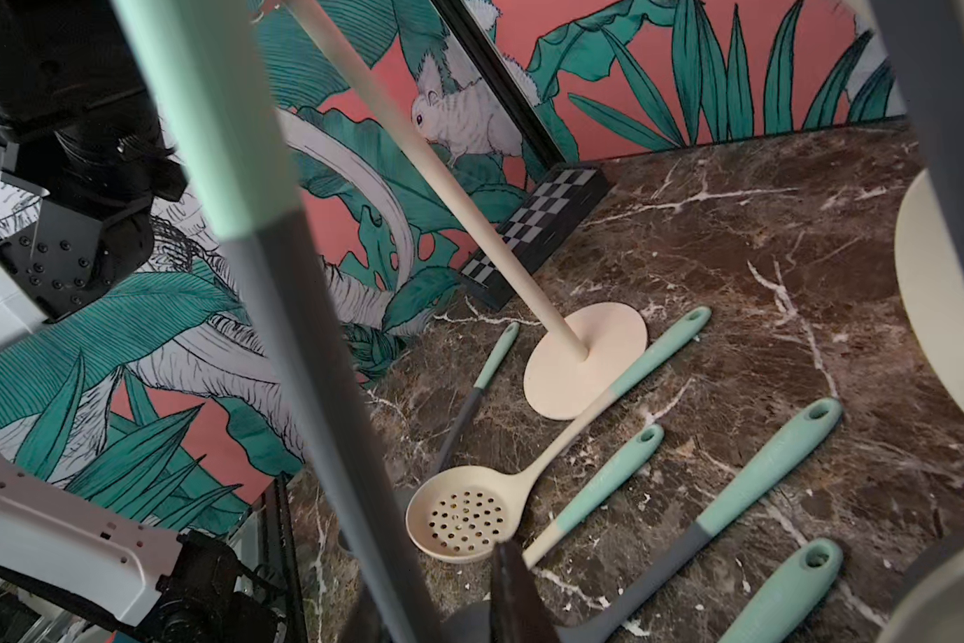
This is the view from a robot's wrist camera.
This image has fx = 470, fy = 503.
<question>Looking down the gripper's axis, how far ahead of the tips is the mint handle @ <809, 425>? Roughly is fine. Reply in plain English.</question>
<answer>Looking down the gripper's axis, the fingertips are behind the mint handle @ <809, 425> by 17 centimetres.</answer>
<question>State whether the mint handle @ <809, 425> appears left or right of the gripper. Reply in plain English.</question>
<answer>Horizontally, the mint handle @ <809, 425> is offset from the gripper to the right.</answer>
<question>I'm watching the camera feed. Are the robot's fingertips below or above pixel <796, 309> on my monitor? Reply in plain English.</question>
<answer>The robot's fingertips appear below pixel <796, 309> in the photo.</answer>
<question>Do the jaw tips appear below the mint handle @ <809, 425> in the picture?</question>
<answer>Yes.</answer>
